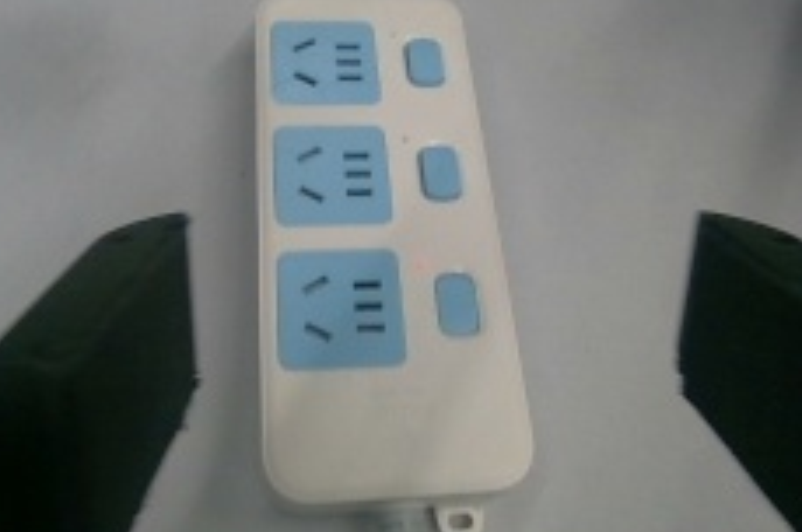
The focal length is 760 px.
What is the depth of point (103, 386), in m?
0.073
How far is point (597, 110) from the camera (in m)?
0.285
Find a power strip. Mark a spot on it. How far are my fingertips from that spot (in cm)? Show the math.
Where the fingertips would meet: pixel (436, 264), depth ≈ 11.4 cm
Power strip: pixel (393, 386), depth ≈ 20.1 cm
Forward = object depth - fingertip depth = 20.1 - 11.4 = 8.7 cm
Right of the fingertips ≈ -0.4 cm
Down from the fingertips ≈ 3.8 cm
Total distance = sqrt(forward^2 + right^2 + down^2) = sqrt(8.7^2 + (-0.4)^2 + 3.8^2) = 9.5 cm
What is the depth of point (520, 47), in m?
0.295
